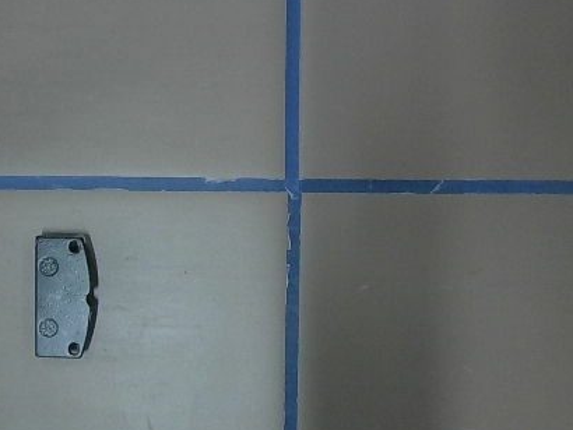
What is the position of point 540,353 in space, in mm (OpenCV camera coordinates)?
(186, 102, 479)

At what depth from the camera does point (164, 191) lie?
46.8 cm

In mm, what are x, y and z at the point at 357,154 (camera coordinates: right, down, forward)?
(50, -44, 467)

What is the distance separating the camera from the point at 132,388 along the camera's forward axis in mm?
478

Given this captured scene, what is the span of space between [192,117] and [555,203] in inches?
10.53

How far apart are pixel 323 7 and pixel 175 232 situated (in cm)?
19.2

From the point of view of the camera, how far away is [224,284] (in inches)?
18.63

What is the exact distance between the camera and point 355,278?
0.474 m

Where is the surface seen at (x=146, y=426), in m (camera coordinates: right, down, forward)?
(-0.105, 0.159, 0.480)

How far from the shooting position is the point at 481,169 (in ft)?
1.538

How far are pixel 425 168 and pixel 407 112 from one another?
0.042 metres

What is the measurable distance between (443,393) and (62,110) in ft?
1.137

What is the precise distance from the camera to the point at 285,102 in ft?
1.524

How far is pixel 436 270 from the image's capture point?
0.474m

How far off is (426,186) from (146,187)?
0.665ft

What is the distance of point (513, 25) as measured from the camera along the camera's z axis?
462mm

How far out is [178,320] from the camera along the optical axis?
0.475m

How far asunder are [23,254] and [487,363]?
350mm
